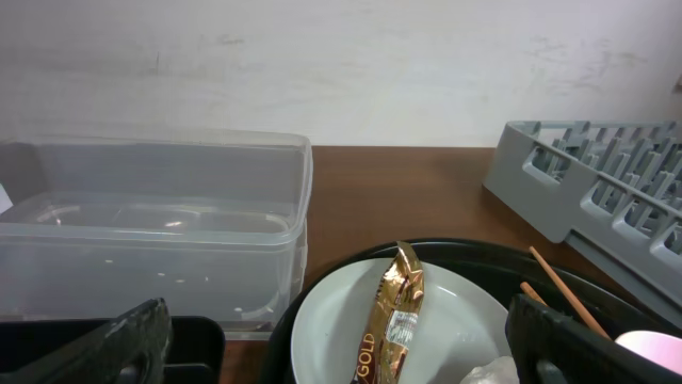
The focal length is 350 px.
Question for the scene: gripper goes 3 inches ahead in its facing direction — is the gold wrapper still beyond it? Answer yes or no. Yes
Where is the gold wrapper left-right relative to the gripper fingers, and how far in inches? Right by 1.8 inches
